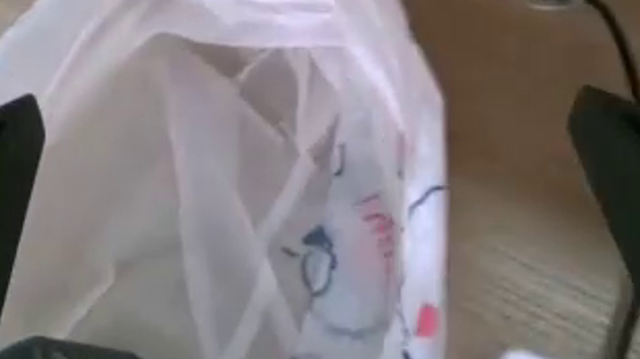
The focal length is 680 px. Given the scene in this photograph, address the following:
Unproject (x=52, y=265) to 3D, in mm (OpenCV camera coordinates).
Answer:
(-136, 44, 331)

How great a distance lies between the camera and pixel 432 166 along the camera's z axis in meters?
0.234

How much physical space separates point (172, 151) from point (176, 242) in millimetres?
48

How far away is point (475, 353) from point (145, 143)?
0.190 metres

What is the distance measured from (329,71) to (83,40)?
0.119 meters

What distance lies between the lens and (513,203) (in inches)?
12.75

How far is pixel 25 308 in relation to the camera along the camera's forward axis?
0.326m

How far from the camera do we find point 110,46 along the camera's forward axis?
0.319 metres

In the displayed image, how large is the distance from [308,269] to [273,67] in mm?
107

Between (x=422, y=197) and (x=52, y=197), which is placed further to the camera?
(x=52, y=197)

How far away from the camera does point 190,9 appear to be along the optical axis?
330 mm

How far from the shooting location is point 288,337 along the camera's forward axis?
309 millimetres

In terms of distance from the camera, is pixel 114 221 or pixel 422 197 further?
pixel 114 221

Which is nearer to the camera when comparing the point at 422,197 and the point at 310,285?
the point at 422,197

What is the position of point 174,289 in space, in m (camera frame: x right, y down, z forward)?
(-0.071, 0.054, 0.324)

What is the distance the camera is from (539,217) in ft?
1.048

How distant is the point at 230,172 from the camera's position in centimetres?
33.2
